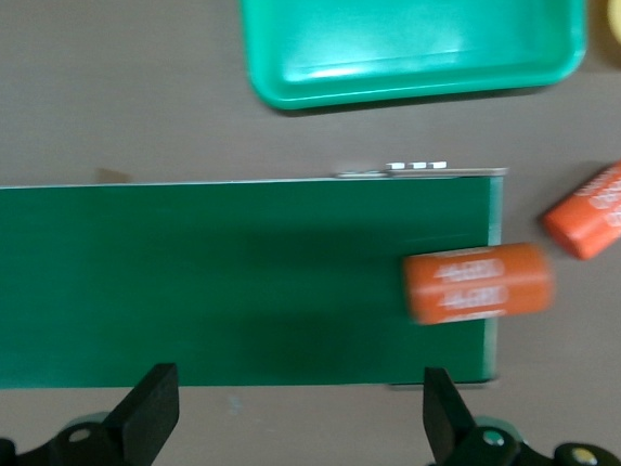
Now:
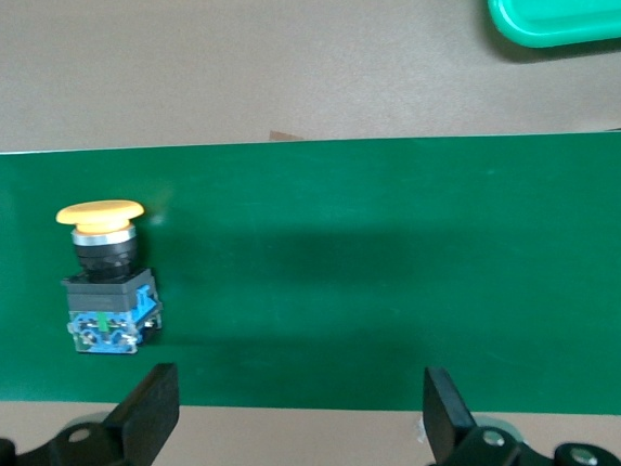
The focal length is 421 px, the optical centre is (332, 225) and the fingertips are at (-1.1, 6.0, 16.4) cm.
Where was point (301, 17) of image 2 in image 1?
[118, 77]
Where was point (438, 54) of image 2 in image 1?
[227, 109]
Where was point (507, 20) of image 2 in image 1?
[263, 89]
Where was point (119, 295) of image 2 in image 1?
out of view
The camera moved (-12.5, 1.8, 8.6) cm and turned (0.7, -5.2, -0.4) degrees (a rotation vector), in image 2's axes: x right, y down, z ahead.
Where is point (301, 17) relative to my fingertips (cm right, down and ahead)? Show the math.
Match in image 1: (118, 77)
Lens distortion: small
With the camera's turn undone = (118, 77) rotated by (-0.7, 5.2, 0.4) degrees = (166, 87)
Disparity in x = 166 - 301 = -135 px
Pixels from centre = 166 - 332 = -166 px
Depth = (focal length · move right - pixels from centre · move ahead) / disparity = (421 · (-12.5) - (-166) · 8.6) / (-135) = (-5262.5 - (-1427.6)) / (-135) = -3834.9 / (-135) = 28.4 cm
Right of the camera = (x - centre x) · depth / focal length = (301 - 332) · 28.4 / 421 = -2.1 cm
Down from the camera = (y - centre y) · depth / focal length = (17 - 225) · 28.4 / 421 = -14.0 cm
From the fingertips = (right, down, depth) - fingertips = (-2.1, -14.0, 28.4) - (-1.1, 6.0, 16.4) = (-1.0, -20.0, 12.0) cm
Between the fingers? no
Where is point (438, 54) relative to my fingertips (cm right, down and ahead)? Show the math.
Match in image 1: (227, 109)
Lens distortion: small
With the camera's turn undone = (227, 109) rotated by (-0.7, 5.2, 0.4) degrees = (268, 116)
Disparity in x = 268 - 438 = -170 px
Pixels from centre = 268 - 332 = -64 px
Depth = (focal length · move right - pixels from centre · move ahead) / disparity = (421 · (-12.5) - (-64) · 8.6) / (-170) = (-5262.5 - (-550.4)) / (-170) = -4712.1 / (-170) = 27.7 cm
Right of the camera = (x - centre x) · depth / focal length = (438 - 332) · 27.7 / 421 = 7.0 cm
Down from the camera = (y - centre y) · depth / focal length = (54 - 225) · 27.7 / 421 = -11.3 cm
From the fingertips = (right, down, depth) - fingertips = (7.0, -11.3, 27.7) - (-1.1, 6.0, 16.4) = (8.1, -17.3, 11.3) cm
Between the fingers? no
